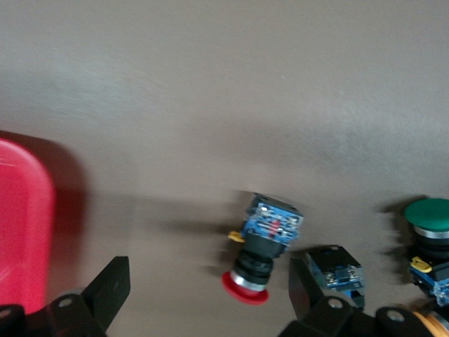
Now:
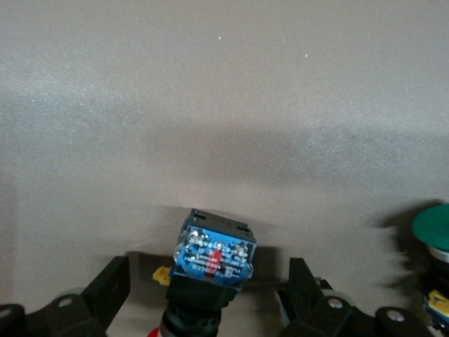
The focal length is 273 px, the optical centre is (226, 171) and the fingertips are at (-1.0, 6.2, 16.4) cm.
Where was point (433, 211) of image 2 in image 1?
[421, 203]
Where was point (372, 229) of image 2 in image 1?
[376, 213]
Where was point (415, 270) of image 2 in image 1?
[405, 243]
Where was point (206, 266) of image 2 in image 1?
[270, 230]
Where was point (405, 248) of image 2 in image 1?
[398, 228]
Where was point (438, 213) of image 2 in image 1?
[423, 204]
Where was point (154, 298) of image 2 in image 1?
[225, 253]
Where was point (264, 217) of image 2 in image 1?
[303, 201]
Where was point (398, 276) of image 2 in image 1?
[392, 247]
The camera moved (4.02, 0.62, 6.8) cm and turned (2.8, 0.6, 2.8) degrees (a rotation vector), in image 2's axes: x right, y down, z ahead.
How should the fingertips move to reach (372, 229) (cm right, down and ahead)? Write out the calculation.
Match in image 1: (376, 213)
Lens distortion: small
Without the rotation = (376, 213) rotated by (-2.8, -0.6, -2.8) degrees = (376, 219)
Disparity in y = 219 - 229 = -10 px
Pixels from centre = 219 - 171 = 48 px
Depth = (focal length * move down - pixels from centre * move ahead) / disparity = (273 * 0.62 - 48 * 6.8) / (-10) = (169.26 - 326.4) / (-10) = -157.14 / (-10) = 15.7 cm
Right of the camera = (x - centre x) * depth / focal length = (372 - 226) * 15.7 / 273 = 8.4 cm
Down from the camera = (y - centre y) * depth / focal length = (229 - 171) * 15.7 / 273 = 3.3 cm
From the fingertips = (right, down, depth) - fingertips = (8.4, 3.3, 15.7) - (-1.0, 6.2, 16.4) = (9.4, -2.9, -0.7) cm
Between the fingers? no
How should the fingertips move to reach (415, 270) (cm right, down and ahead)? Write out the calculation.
Match in image 1: (405, 243)
Lens distortion: small
Without the rotation = (405, 243) rotated by (-2.8, -0.6, -2.8) degrees = (407, 248)
Disparity in y = 248 - 270 = -22 px
Pixels from centre = 248 - 171 = 77 px
Depth = (focal length * move down - pixels from centre * move ahead) / disparity = (273 * 0.62 - 77 * 6.8) / (-22) = (169.26 - 523.6) / (-22) = -354.34 / (-22) = 16.1 cm
Right of the camera ~ 11.3 cm
Down from the camera ~ 5.9 cm
From the fingertips = (right, down, depth) - fingertips = (11.3, 5.9, 16.1) - (-1.0, 6.2, 16.4) = (12.3, -0.3, -0.3) cm
Between the fingers? no
